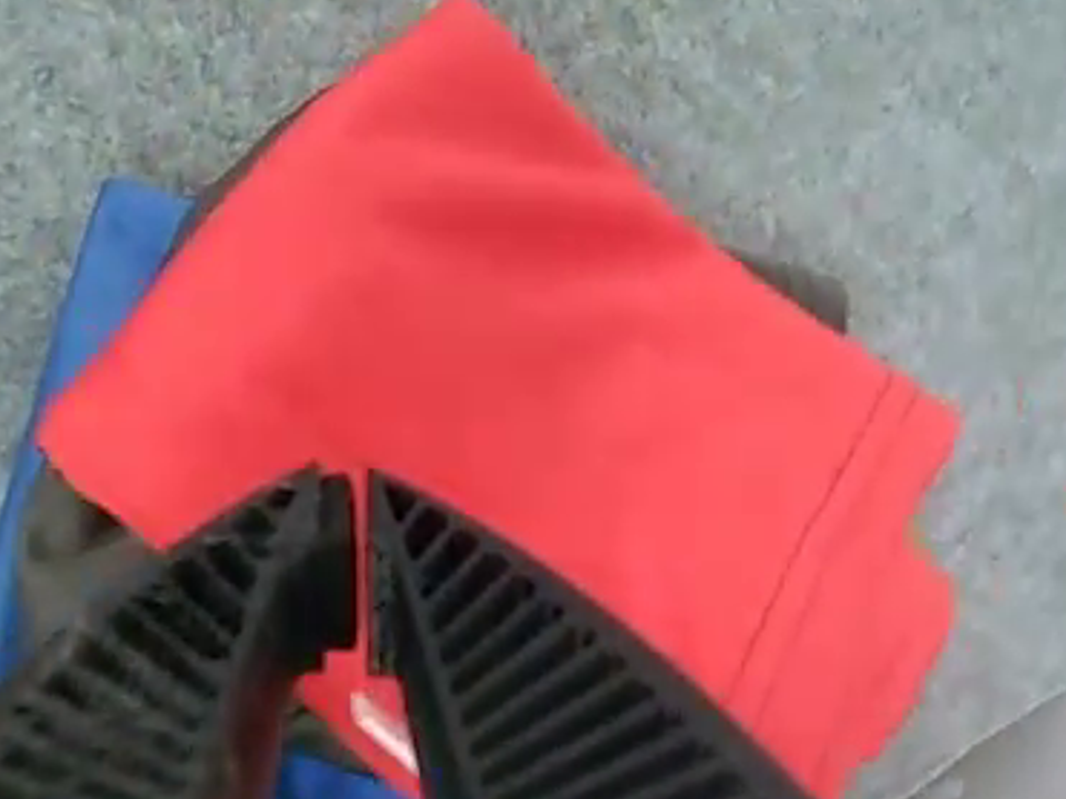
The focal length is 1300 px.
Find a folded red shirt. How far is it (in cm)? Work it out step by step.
Position in the image: (524, 363)
Edge pixels: (218, 198), (876, 751)
Size in pixels = √((876 - 218)² + (751 - 198)²) = 860 px
Physical size ≈ 18.4 cm
Depth = focal length · physical size / size in pixels = 1300 · 18.4 / 860 = 27.8 cm
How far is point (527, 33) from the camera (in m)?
0.349
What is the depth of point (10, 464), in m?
0.292
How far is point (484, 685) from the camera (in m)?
0.100
